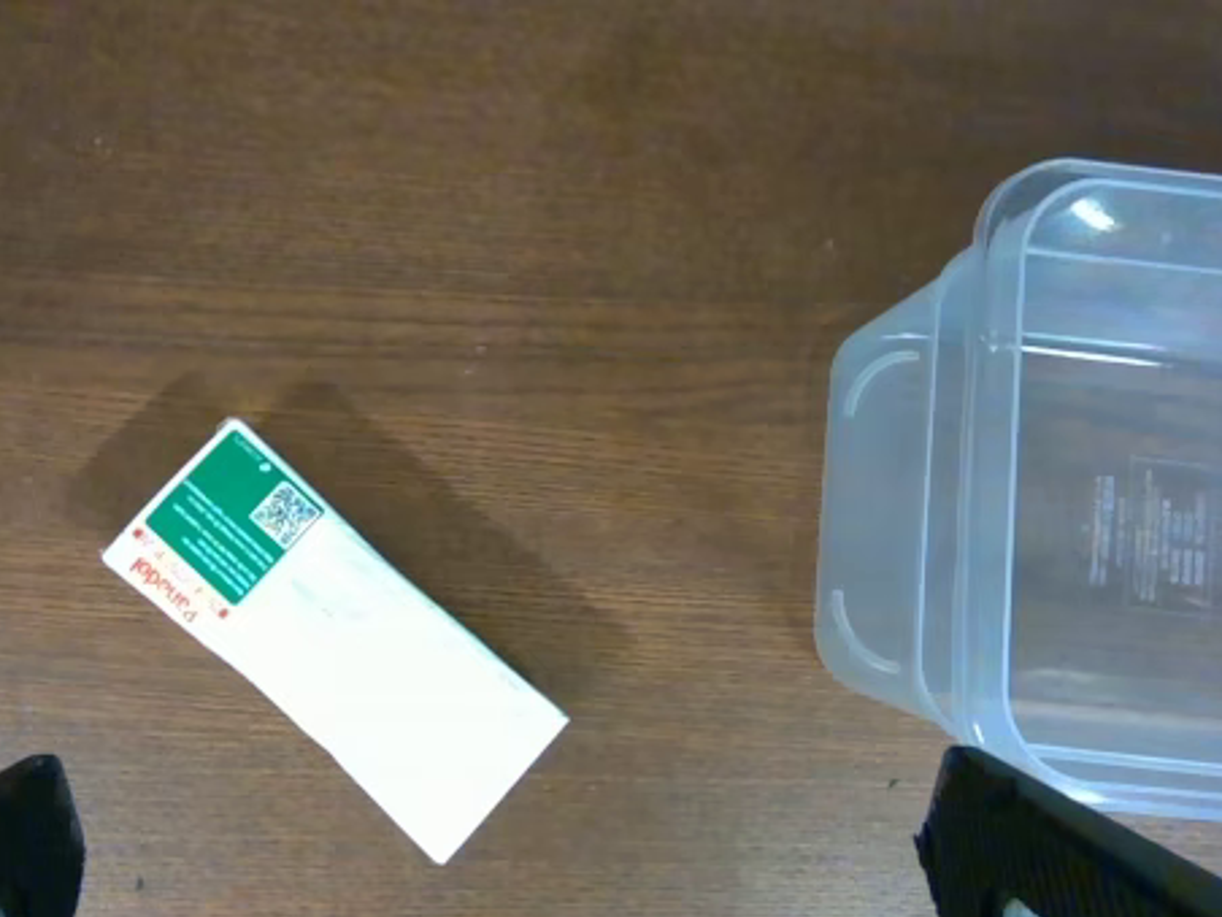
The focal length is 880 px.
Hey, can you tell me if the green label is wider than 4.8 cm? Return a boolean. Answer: False
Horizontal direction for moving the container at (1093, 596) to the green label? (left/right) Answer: Left.
